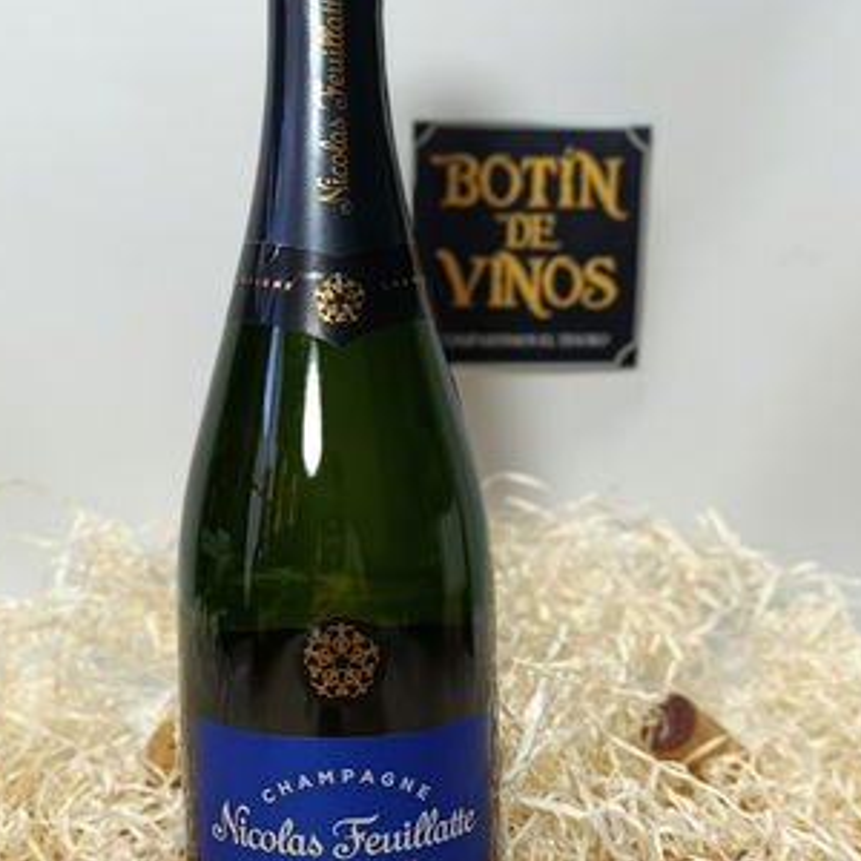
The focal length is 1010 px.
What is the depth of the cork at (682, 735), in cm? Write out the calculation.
Edge pixels: (654, 707), (714, 757)
Real span ≈ 3.0 cm
Span in pixels = sqrt((714 - 654)^2 + (757 - 707)^2) = 78 px
Distance = focal length * real span / span in pixels = 1010 * 3.0 / 78 = 38.8 cm
